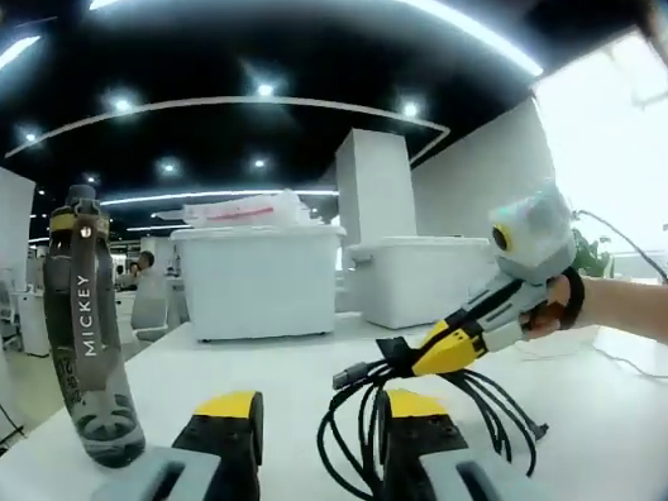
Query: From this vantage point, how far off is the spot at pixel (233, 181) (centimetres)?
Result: It's about 465.6 cm away.
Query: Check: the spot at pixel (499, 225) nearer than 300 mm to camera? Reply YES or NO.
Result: YES
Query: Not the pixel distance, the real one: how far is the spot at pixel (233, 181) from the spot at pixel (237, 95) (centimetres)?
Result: roughly 231.1 cm
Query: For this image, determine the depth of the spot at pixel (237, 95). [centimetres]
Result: Approximately 253.9 cm.
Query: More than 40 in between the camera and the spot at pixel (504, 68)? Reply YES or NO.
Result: YES
